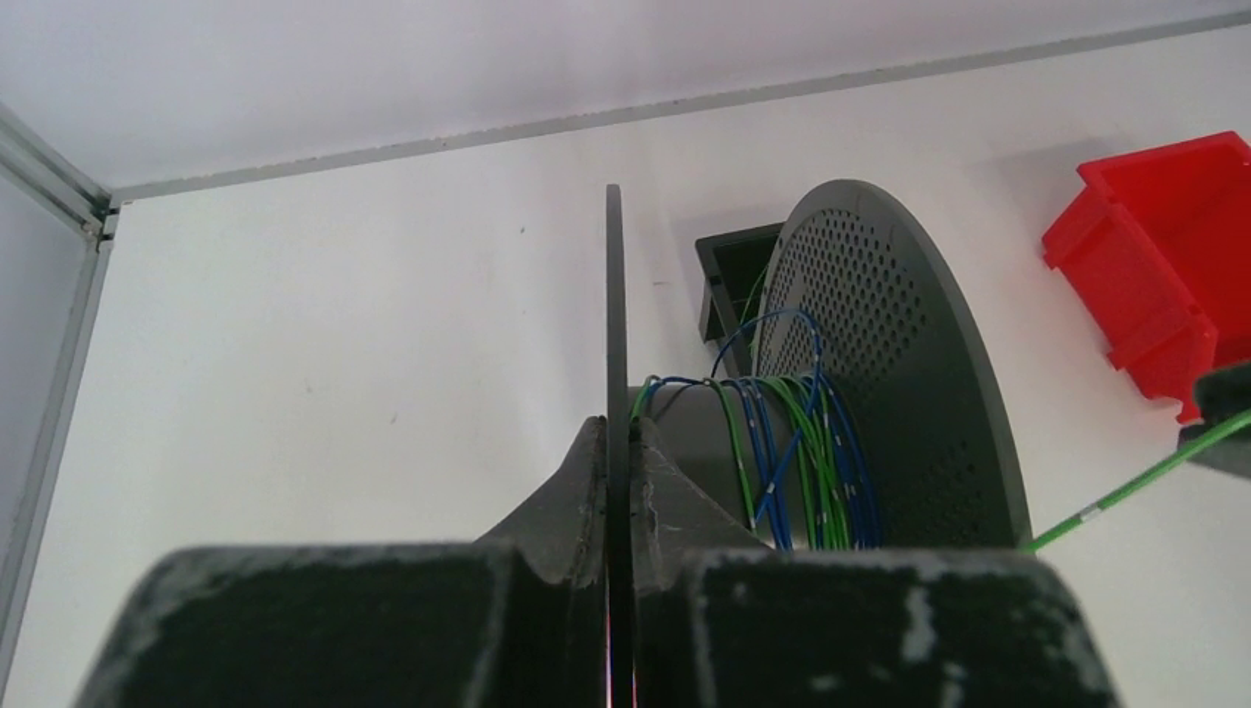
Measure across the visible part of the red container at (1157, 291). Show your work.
Real size ≈ 17.1 cm
Opposite edges: (1146, 151), (1146, 396)
Apparent size = 396 − 151 = 245 px
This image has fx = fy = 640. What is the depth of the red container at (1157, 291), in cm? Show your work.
Depth = focal length × real size / apparent size = 640 × 17.1 / 245 = 44.7 cm
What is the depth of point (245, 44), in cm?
48.6
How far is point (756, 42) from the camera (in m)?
0.565
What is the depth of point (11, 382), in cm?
49.0
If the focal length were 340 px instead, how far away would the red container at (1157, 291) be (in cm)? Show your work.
Depth = focal length × real size / apparent size = 340 × 17.1 / 245 = 23.7 cm
